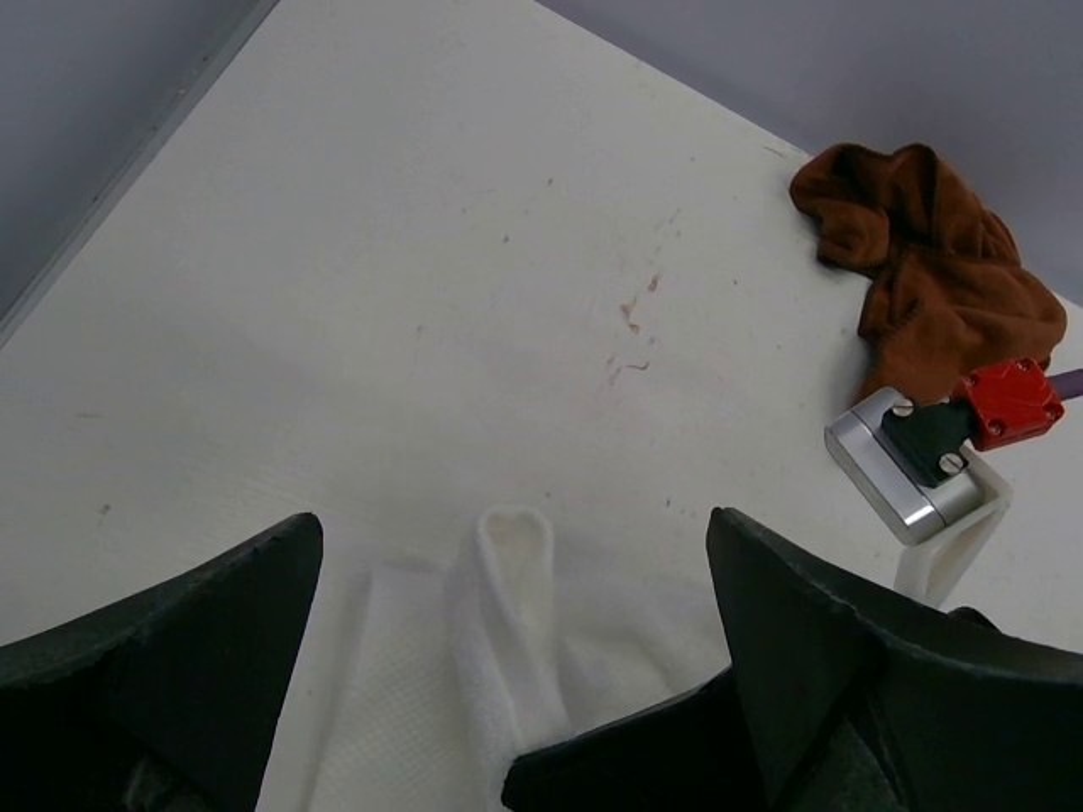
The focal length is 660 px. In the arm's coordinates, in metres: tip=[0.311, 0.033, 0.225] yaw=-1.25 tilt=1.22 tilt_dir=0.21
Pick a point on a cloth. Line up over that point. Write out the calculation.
Cloth: at (494, 658)
Where the gripper would land: (407, 601)
Error right in the picture: about 0.045 m
Error up in the picture: about -0.027 m
Picture right, in the arm's axes = (cos(yaw), sin(yaw)) = (cos(-1.25), sin(-1.25)) = (0.315, -0.949)
Picture up, in the arm's axes = (-sin(yaw), cos(yaw)) = (0.949, 0.315)
Move = error right * picture right + error up * picture up = 0.045 * (0.315, -0.949) + (-0.027) * (0.949, 0.315) = (-0.011, -0.051) m
Goal = tip + move = (0.311, 0.033) + (-0.011, -0.051) = (0.300, -0.018) m
Distance to move = sqrt((-0.011)^2 + (-0.051)^2) = 0.052 m
Lined up to begin with (within 0.02 m)? 0.052 >= 0.02, so no
